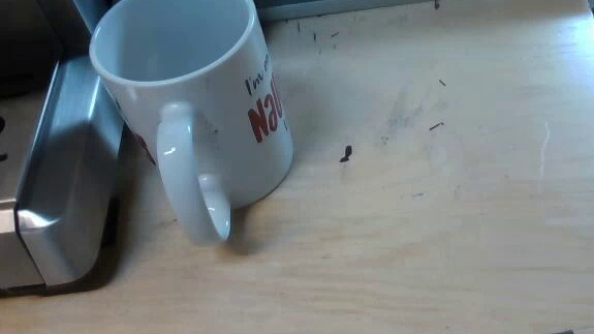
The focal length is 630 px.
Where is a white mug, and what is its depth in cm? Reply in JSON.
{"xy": [195, 97], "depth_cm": 28.6}
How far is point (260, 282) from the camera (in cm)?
32.8
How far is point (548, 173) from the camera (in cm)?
34.4
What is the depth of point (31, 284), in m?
0.326
